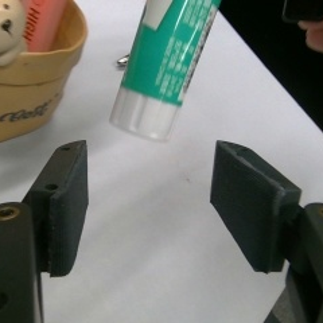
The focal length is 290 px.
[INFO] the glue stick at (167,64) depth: 10 centimetres
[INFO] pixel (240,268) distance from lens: 24 centimetres
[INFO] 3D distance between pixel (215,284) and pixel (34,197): 19 centimetres
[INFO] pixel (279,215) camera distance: 8 centimetres
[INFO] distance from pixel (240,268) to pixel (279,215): 18 centimetres
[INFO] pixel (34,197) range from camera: 7 centimetres
